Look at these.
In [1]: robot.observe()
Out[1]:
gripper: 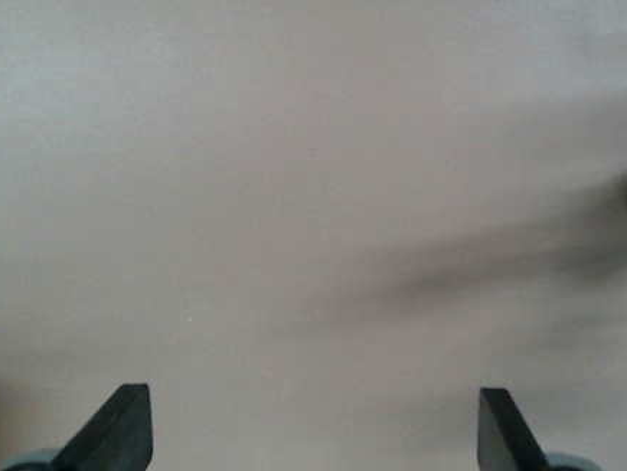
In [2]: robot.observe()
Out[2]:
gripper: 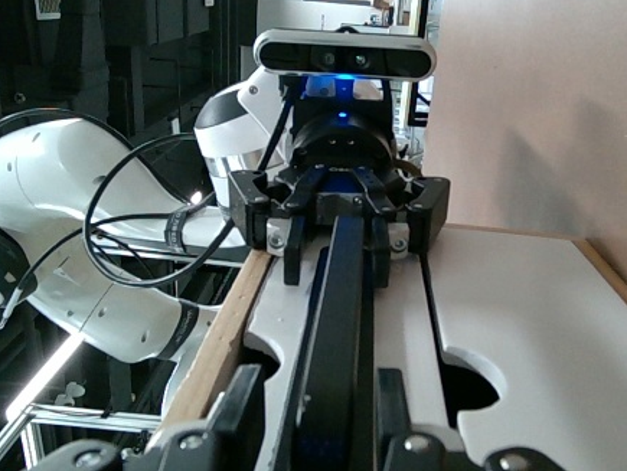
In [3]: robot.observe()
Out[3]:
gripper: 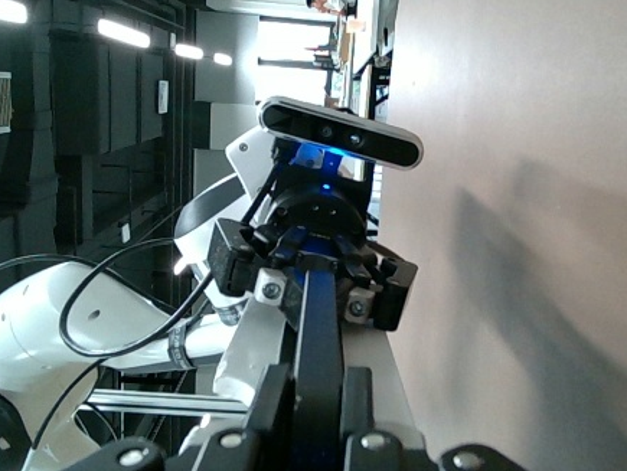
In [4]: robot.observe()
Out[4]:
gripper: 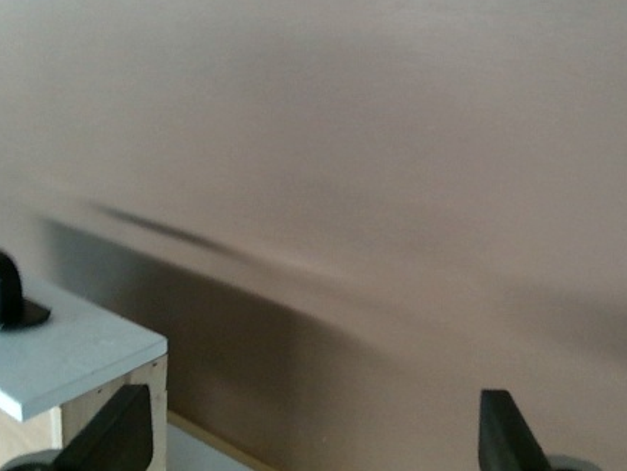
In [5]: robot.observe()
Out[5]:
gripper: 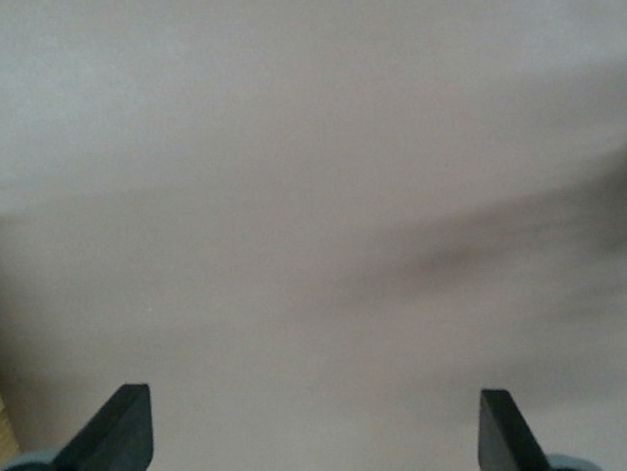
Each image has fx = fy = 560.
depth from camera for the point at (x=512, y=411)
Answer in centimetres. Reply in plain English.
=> It's 13.2 cm away.
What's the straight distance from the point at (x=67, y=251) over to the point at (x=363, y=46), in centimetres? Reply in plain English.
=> Around 38.4 cm, point to point.
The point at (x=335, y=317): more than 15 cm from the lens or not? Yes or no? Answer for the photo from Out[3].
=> Yes
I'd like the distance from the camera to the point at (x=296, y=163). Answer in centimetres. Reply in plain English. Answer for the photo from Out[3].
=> I'd estimate 33.1 cm.
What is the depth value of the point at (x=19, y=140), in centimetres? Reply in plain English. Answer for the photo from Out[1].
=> About 56.6 cm.
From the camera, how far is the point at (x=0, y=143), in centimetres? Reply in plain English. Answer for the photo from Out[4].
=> The point at (x=0, y=143) sits about 57.7 cm away.
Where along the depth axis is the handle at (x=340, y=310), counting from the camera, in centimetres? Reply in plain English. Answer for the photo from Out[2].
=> Approximately 18.4 cm.
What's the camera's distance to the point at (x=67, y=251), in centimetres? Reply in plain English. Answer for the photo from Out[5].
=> The depth is 62.3 cm.
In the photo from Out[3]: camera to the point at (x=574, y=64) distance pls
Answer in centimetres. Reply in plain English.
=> I'd say 32.4 cm.
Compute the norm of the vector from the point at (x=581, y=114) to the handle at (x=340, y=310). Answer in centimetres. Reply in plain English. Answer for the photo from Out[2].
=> Around 28.7 cm, point to point.
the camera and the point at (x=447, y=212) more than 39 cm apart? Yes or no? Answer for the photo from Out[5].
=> Yes
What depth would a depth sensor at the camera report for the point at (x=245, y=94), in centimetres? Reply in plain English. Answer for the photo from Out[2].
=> Approximately 42.7 cm.
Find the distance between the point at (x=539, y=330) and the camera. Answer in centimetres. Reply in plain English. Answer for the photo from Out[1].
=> Approximately 60.3 cm.
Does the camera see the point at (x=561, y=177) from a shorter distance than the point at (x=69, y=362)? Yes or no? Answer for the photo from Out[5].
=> Yes
